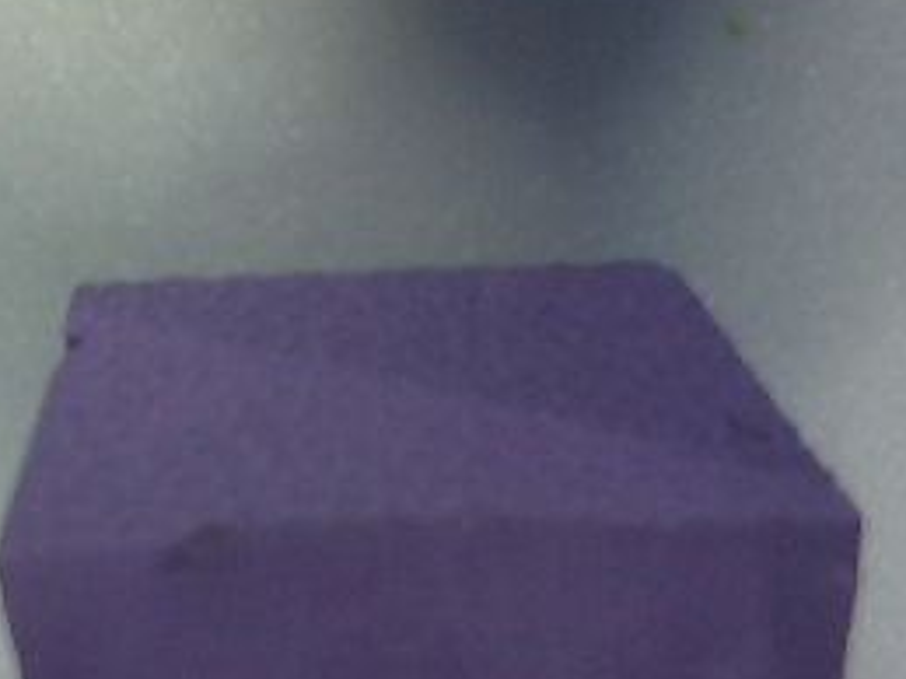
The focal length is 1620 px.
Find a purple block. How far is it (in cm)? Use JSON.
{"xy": [428, 621], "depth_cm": 11.2}
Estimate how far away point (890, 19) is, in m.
0.169
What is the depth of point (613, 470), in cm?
11.6
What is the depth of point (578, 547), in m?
0.111
